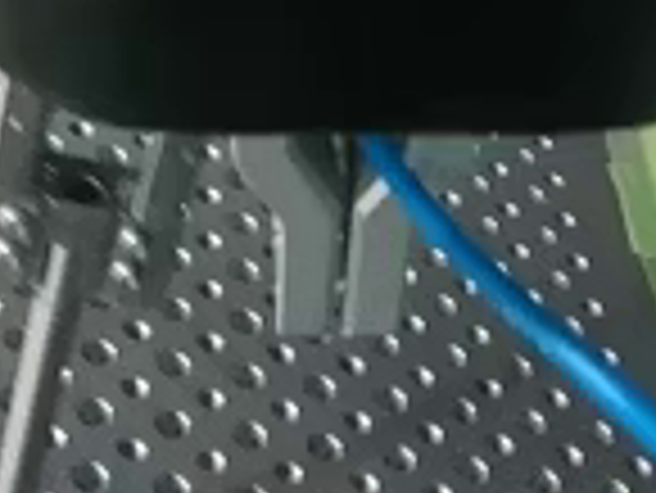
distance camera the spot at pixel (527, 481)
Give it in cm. It's 36.5 cm away.
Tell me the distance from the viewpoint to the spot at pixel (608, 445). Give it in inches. Depth: 15.1 in.
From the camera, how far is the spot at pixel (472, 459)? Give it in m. 0.366 m or so.
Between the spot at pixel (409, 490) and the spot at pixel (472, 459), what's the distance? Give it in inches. About 0.9 in.
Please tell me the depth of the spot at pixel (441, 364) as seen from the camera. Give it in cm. Around 38.8 cm.
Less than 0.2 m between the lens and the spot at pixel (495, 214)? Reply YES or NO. NO.
